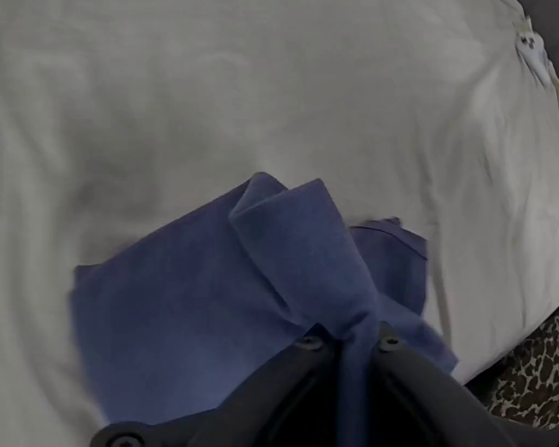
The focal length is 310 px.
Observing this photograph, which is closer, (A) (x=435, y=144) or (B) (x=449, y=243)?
(B) (x=449, y=243)

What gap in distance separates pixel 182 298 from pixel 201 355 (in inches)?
1.47

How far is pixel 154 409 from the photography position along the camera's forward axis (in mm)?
174

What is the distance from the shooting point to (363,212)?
264mm

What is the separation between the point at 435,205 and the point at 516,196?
16.6cm

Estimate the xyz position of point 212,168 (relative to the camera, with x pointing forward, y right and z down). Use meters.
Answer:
(0.238, -0.054, -0.041)

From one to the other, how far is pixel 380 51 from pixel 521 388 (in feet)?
1.614

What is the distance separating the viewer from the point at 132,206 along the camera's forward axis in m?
0.215

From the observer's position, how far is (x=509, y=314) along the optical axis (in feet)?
0.932

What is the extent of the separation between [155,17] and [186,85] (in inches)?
3.83

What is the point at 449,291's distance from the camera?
269 millimetres

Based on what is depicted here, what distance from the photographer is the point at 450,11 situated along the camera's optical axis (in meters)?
0.406

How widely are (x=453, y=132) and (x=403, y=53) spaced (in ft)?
0.412

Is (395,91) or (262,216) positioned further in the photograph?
(395,91)

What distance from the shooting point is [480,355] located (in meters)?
0.265

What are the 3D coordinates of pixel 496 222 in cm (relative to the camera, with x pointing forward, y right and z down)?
(30.8, 25.9, 0.5)

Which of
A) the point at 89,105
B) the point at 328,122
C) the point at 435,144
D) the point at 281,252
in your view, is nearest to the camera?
the point at 281,252

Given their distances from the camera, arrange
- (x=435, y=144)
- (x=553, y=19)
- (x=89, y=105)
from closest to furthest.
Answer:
(x=89, y=105)
(x=435, y=144)
(x=553, y=19)

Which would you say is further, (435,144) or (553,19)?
(553,19)

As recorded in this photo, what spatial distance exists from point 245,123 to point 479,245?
278 millimetres

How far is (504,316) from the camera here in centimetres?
28.1

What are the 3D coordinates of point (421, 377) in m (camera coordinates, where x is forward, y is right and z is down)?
(0.069, 0.035, 0.042)

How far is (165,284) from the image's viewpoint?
0.196 metres
